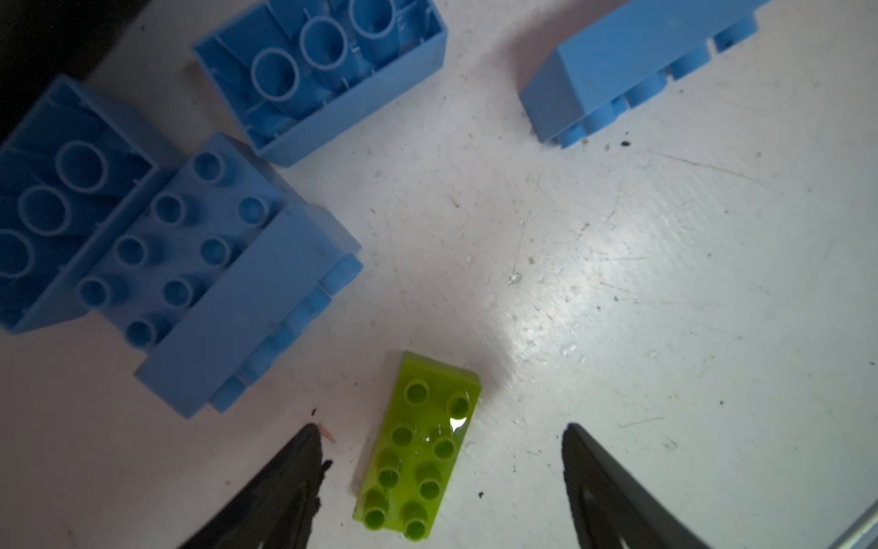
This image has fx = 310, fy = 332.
Which way do you tap the lime green brick at pixel <419, 443>, right or left in this view, to close the gap between it and the hollow-up blue brick at pixel <87, 161>?

Left.

Sweeping your eyes across from the right edge, would the hollow-up blue brick at pixel <87, 161> be seen before or after the midpoint?

After.

Does the side-lying blue brick at pixel <306, 63> lie within pixel columns width / 2 to width?

No.

